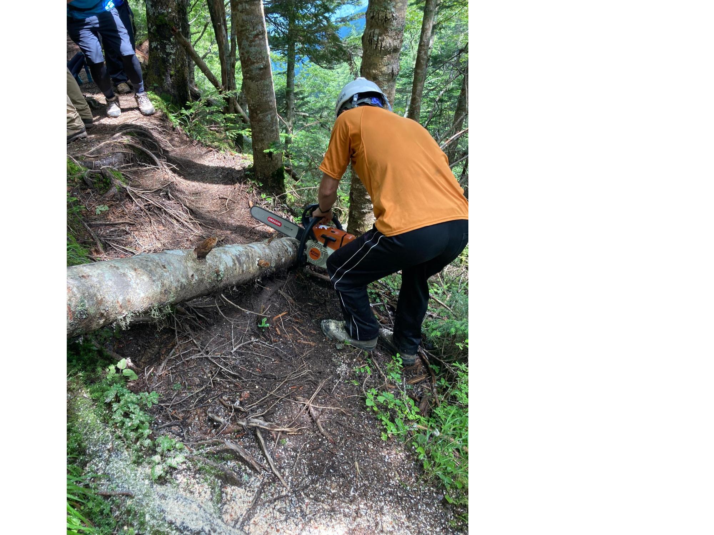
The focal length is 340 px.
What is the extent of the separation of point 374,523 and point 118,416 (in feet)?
4.51

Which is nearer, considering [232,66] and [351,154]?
[351,154]

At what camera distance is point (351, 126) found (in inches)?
96.6

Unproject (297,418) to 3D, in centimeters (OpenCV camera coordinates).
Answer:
(-37, 94, 212)

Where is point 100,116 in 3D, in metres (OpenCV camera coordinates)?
(-3.62, -2.13, 4.82)

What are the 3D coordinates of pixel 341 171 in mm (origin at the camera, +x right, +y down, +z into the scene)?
(-116, -737, 2617)

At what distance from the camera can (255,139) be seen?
4531 mm

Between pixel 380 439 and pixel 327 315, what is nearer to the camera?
pixel 380 439

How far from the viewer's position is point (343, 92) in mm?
2725

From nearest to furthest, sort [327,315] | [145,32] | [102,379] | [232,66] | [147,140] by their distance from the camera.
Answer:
[102,379] → [327,315] → [147,140] → [232,66] → [145,32]

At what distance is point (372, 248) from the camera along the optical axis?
97.4 inches

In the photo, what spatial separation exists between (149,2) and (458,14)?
7.86 m

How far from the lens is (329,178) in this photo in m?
2.67

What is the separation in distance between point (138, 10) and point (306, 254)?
13769mm

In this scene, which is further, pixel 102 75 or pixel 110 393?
pixel 102 75

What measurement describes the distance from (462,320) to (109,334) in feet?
9.07

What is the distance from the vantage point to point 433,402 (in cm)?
267

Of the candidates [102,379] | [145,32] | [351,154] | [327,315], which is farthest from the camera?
[145,32]

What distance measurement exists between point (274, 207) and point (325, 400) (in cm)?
293

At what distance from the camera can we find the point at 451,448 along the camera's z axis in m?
2.11

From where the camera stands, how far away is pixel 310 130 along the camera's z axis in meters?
12.4

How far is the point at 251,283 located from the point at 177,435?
142 centimetres

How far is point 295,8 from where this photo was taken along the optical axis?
8.64 metres
